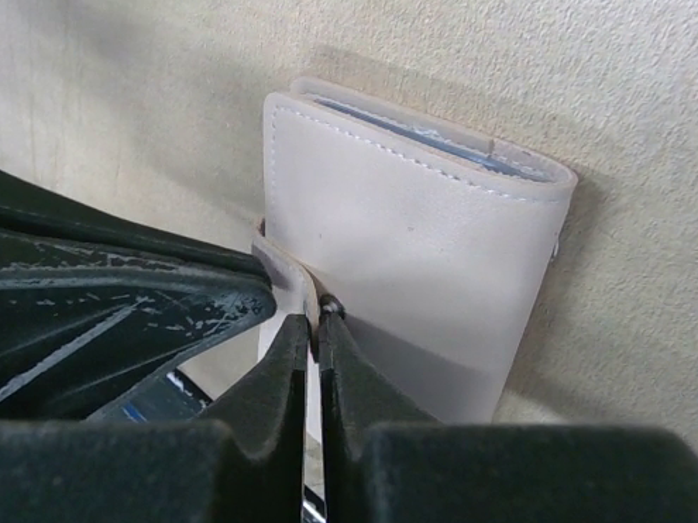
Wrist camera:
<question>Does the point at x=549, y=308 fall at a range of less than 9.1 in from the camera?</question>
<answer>yep</answer>
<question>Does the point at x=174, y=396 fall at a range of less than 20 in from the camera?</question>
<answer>yep</answer>
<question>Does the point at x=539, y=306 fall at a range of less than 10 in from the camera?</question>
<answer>yep</answer>
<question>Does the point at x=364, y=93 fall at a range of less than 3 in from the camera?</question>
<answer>nope</answer>
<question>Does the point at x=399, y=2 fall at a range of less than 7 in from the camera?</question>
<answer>yep</answer>
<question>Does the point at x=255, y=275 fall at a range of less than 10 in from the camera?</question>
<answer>yep</answer>
